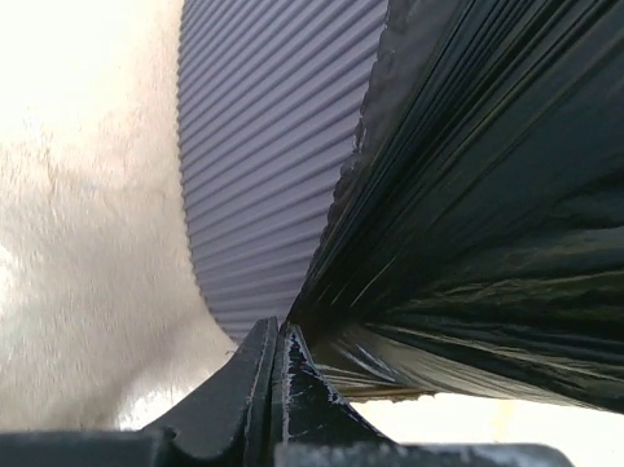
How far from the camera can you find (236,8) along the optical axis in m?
0.168

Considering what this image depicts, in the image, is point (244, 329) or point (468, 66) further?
point (244, 329)

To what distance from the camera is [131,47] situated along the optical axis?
0.644ft

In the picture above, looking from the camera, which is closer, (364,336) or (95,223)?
(364,336)

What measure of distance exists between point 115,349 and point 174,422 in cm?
10.5

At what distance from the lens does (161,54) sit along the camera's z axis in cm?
20.4

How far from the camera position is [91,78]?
0.601 ft

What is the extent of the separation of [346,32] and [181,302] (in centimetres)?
11.4

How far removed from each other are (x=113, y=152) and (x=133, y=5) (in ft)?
0.206

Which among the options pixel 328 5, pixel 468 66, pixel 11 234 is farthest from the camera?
pixel 11 234

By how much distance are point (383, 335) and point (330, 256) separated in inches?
0.98

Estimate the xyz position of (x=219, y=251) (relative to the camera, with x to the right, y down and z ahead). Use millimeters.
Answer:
(-32, 6, 176)

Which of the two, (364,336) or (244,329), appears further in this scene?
(244,329)

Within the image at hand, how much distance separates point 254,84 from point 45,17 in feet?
0.275

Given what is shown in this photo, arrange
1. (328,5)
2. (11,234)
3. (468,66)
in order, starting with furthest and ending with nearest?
(11,234)
(328,5)
(468,66)

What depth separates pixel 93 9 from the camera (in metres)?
0.189

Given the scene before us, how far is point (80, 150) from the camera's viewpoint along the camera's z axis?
17.6 centimetres

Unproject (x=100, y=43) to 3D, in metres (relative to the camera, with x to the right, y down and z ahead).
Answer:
(-0.079, -0.071, 0.188)

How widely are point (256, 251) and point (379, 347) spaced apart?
0.050m

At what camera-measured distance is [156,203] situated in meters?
0.190

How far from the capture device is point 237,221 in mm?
167

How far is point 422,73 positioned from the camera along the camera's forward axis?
0.319 ft

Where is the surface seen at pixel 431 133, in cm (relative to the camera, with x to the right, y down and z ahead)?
(2.4, -2.0, 10.1)
